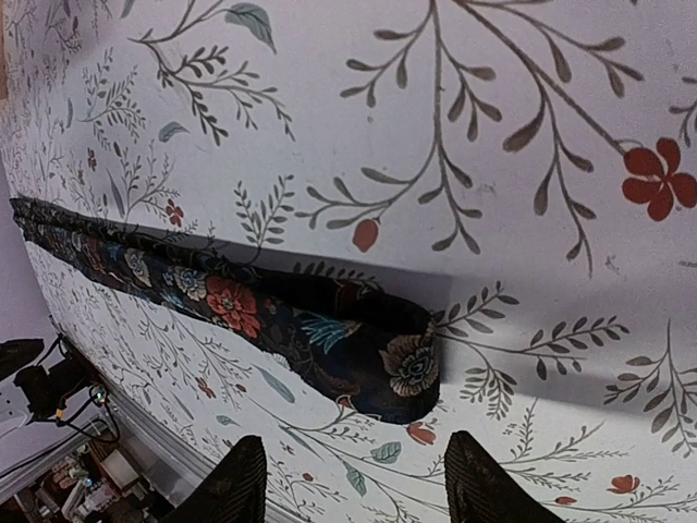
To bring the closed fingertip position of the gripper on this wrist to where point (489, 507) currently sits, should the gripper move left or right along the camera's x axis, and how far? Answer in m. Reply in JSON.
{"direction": "right", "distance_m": 0.026}

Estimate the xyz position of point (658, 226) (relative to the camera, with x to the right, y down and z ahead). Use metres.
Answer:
(0.069, -0.007, 0.064)

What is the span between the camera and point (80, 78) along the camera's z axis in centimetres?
17.6

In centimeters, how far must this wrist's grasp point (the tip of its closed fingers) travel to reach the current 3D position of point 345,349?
2.9

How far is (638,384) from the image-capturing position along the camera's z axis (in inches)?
3.06

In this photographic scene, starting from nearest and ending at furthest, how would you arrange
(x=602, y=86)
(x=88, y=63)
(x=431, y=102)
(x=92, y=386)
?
(x=602, y=86)
(x=431, y=102)
(x=88, y=63)
(x=92, y=386)

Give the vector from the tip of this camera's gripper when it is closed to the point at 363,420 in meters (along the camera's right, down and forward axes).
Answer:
(0.004, 0.014, 0.051)

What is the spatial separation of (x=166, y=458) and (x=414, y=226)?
49.5 centimetres

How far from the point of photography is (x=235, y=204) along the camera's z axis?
0.134m

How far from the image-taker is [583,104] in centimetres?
6.4

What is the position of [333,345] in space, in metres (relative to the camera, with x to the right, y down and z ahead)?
(-0.005, 0.025, 0.105)

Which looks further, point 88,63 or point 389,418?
point 88,63

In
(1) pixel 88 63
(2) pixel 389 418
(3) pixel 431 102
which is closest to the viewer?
(3) pixel 431 102

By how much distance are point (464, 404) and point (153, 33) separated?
0.626 ft

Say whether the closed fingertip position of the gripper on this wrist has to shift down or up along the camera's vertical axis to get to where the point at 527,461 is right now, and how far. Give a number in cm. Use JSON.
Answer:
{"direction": "down", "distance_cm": 1.9}

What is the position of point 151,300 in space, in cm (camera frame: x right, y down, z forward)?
(-11.5, 2.4, 19.5)

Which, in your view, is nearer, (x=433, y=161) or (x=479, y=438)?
(x=433, y=161)

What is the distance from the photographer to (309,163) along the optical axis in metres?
0.109

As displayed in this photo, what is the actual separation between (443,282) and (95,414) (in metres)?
0.971

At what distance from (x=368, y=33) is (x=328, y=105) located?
2.3 centimetres

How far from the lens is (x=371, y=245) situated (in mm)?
109

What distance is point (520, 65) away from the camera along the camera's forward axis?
68 mm

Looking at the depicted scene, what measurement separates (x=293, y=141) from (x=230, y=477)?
0.305 feet

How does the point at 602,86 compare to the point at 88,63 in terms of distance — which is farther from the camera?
the point at 88,63

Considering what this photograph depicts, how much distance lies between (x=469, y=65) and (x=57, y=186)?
35.7cm

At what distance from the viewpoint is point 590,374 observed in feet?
0.280

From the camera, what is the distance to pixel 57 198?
0.914ft
